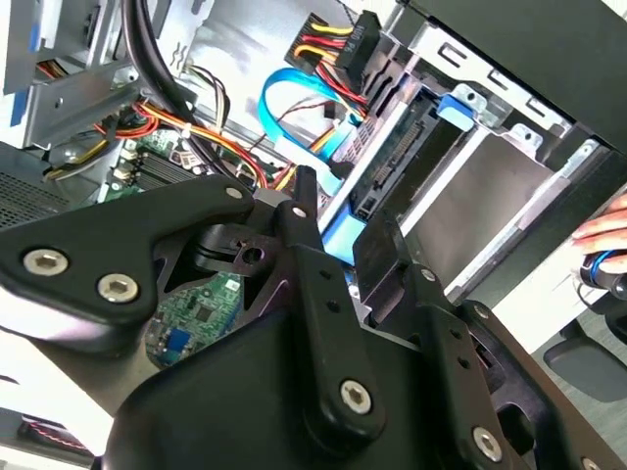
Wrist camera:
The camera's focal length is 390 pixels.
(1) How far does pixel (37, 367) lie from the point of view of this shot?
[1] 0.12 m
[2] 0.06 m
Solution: [2]
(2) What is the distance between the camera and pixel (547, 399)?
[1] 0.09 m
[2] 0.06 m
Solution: [1]
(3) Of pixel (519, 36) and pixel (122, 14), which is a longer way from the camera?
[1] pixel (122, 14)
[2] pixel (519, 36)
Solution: [1]
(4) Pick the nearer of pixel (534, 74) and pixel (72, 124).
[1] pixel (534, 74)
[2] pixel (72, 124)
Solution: [1]
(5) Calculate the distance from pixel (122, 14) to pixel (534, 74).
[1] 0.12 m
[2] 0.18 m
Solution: [2]
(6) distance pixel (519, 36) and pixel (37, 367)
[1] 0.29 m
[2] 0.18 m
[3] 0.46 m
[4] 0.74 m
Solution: [2]
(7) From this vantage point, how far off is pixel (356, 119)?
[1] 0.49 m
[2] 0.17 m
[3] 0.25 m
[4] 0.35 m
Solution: [3]
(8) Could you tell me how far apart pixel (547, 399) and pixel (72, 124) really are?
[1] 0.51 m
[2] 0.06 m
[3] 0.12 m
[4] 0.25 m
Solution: [4]
